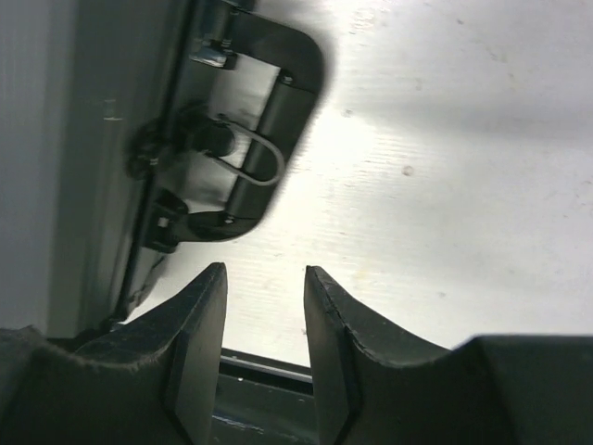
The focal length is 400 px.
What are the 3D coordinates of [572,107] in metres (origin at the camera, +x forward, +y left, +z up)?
(0.196, -0.130, 0.054)

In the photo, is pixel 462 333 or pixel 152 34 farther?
pixel 462 333

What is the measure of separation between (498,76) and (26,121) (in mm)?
217

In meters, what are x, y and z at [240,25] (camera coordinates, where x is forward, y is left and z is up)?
(0.176, 0.025, 0.087)

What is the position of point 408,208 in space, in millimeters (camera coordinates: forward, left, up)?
(242, -66, 9)

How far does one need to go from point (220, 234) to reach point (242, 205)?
0.027 metres

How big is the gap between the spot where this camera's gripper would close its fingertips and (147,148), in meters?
0.088

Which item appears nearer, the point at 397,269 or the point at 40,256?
the point at 40,256

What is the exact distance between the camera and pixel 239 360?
352mm

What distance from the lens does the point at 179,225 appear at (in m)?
0.244

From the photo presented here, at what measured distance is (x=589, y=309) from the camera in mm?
240

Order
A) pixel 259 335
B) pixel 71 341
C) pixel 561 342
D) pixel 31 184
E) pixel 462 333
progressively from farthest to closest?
pixel 259 335, pixel 462 333, pixel 71 341, pixel 31 184, pixel 561 342

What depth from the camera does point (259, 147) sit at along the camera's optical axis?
0.223 m

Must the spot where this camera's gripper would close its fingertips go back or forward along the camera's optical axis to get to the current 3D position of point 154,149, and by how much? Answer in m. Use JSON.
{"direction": "forward", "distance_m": 0.041}

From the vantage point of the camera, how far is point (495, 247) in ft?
0.784

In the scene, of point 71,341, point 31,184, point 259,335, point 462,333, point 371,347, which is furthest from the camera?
point 259,335

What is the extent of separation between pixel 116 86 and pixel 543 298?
0.255 metres

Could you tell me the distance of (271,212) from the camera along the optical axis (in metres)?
0.269

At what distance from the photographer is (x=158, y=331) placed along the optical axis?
81 mm

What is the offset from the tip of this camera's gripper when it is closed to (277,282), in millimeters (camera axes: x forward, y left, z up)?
(148, 2, -26)

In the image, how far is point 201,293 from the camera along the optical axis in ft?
0.355

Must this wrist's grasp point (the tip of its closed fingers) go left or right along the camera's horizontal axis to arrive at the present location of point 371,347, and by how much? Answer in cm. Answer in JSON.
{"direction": "right", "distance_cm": 2.6}

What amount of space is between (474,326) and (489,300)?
0.075 ft

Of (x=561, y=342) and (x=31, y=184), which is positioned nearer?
(x=561, y=342)

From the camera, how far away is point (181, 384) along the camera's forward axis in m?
0.072

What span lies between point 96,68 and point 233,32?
0.063 metres

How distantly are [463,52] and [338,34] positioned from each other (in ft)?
0.201
